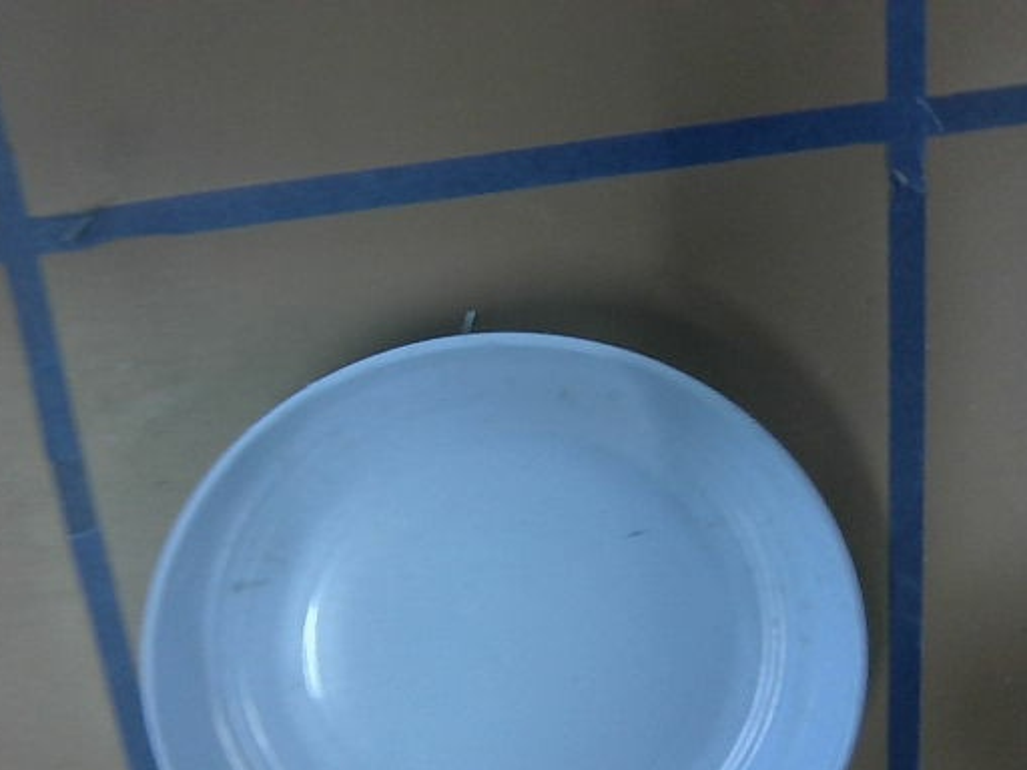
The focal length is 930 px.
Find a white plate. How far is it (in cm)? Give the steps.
Location: (506, 606)
Opposite edges: (145, 647), (863, 647)
Span in pixels = 863 − 145 = 718 px
Real span ≈ 20.1 cm
Distance = focal length × real span ÷ span in pixels = 930 × 20.1 ÷ 718 = 26.0 cm
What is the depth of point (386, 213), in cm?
24.6
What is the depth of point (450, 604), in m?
0.273
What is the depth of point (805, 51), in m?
0.234
